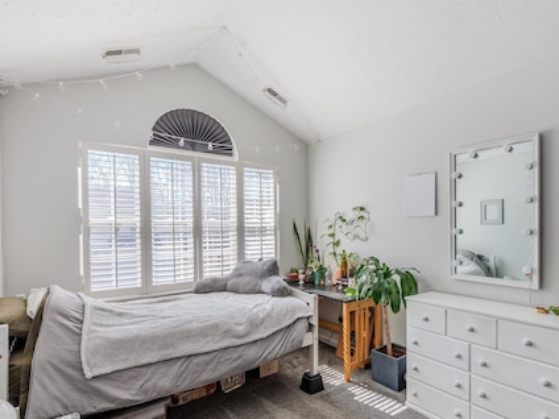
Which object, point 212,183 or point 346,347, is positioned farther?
point 212,183

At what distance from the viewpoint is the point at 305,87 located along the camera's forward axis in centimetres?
325

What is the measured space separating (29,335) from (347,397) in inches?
81.6

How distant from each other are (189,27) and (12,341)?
235 centimetres

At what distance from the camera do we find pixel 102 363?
1.92 metres

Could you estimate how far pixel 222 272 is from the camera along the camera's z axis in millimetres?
3697

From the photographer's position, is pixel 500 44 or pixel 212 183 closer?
pixel 500 44

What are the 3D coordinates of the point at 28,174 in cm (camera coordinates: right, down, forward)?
(-196, -26, 296)

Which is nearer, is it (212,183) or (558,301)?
(558,301)

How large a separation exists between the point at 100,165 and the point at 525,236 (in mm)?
3428

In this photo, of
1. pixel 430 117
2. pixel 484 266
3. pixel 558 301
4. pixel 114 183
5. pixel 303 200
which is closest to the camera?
pixel 558 301

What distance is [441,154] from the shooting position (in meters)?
2.65

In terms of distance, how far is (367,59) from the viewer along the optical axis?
260cm

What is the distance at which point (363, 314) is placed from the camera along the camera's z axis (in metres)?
2.92

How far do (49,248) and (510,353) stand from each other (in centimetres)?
345

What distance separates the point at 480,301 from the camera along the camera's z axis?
222cm

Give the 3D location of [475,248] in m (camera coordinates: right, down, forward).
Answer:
(1.47, 0.29, 2.37)

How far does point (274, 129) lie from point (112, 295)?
2405 mm

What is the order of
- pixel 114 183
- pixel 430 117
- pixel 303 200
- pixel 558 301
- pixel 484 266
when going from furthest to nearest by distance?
pixel 303 200 → pixel 114 183 → pixel 430 117 → pixel 484 266 → pixel 558 301

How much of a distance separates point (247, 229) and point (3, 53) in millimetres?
2347

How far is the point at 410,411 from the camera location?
226cm

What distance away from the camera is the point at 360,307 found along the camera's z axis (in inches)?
114

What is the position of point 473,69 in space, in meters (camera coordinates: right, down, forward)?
(1.37, -0.98, 2.29)
